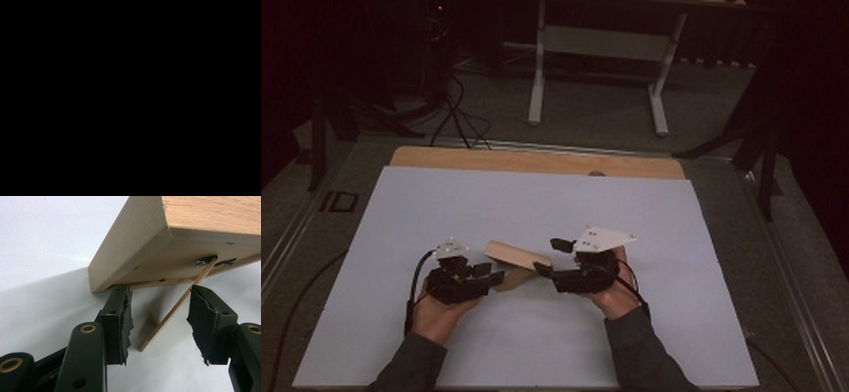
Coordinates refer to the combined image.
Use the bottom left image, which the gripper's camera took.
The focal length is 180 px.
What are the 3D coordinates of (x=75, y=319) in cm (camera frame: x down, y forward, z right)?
(2.1, 14.6, -4.4)

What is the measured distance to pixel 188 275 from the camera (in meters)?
0.186

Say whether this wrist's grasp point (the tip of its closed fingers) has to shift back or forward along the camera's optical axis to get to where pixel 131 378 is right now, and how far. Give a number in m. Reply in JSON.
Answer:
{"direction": "forward", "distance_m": 0.021}

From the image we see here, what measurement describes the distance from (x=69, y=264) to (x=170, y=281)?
0.343 feet

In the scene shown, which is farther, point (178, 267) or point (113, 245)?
point (178, 267)

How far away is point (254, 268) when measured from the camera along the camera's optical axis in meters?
0.274

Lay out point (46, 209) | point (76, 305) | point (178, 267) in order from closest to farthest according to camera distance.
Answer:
1. point (178, 267)
2. point (76, 305)
3. point (46, 209)

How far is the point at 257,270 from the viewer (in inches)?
10.80

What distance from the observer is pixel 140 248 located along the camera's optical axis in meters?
0.061

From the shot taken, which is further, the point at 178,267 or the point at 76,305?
the point at 76,305

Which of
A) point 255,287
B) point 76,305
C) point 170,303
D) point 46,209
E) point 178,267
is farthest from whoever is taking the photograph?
point 255,287

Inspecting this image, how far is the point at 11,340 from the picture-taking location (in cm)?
12.7

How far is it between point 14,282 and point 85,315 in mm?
62

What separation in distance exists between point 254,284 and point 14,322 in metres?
0.295

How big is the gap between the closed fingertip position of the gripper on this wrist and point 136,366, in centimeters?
5.8

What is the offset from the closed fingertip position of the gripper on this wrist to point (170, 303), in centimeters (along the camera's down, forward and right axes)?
(0.2, 7.2, 2.4)

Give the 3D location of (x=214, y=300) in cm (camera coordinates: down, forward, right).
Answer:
(0.3, 8.2, 4.1)

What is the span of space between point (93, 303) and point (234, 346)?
0.118 metres

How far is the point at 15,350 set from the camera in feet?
0.407

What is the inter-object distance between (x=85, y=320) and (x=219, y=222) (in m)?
0.123

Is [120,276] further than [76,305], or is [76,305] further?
[76,305]

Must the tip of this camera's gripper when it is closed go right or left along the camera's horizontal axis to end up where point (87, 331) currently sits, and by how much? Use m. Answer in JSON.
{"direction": "left", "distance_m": 0.035}

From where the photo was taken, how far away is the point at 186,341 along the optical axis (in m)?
0.164

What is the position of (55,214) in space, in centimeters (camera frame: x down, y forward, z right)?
(-8.9, 20.4, -8.4)

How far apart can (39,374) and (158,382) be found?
3.92 inches

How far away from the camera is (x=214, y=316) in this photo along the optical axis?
0.072 metres

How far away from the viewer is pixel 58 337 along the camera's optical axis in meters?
0.136
